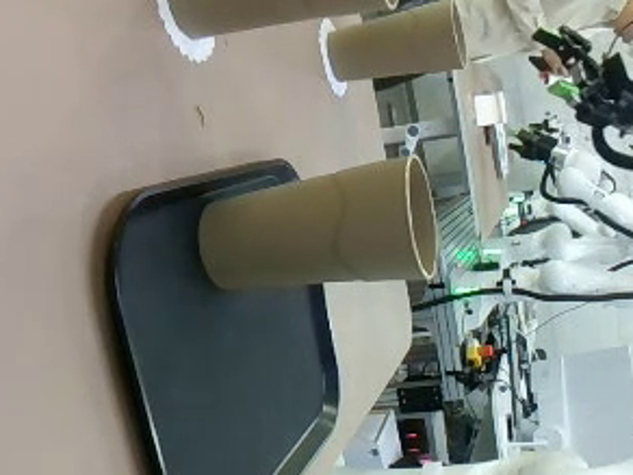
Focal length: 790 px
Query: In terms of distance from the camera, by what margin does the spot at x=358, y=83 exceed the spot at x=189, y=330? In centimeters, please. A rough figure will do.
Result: 51 centimeters
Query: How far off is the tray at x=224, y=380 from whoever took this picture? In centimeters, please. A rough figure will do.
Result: 57 centimeters
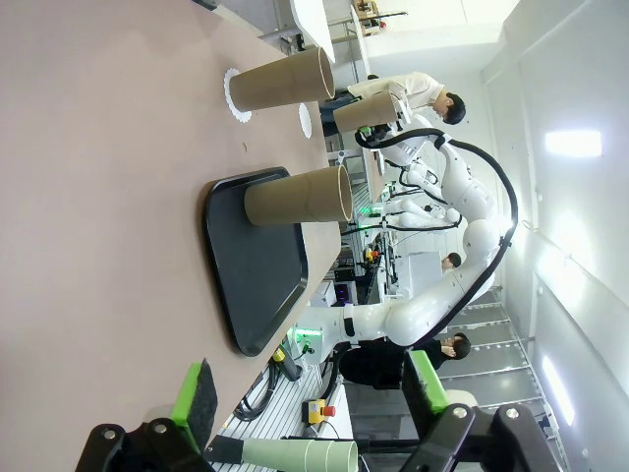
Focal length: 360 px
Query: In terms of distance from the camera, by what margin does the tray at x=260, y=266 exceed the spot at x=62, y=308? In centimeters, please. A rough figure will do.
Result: 35 centimeters
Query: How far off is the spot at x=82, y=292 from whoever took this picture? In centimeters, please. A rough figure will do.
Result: 26 centimeters
